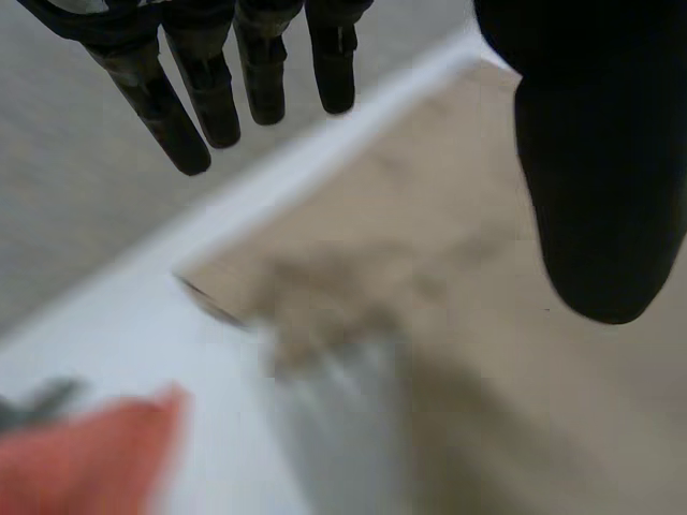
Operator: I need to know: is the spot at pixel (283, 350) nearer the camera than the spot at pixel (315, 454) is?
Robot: No.
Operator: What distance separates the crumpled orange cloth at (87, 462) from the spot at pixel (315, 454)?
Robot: 6.3 inches.
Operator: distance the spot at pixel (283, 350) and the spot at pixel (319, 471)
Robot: 3.9 inches.
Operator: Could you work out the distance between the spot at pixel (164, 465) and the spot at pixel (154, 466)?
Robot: 0.3 inches.
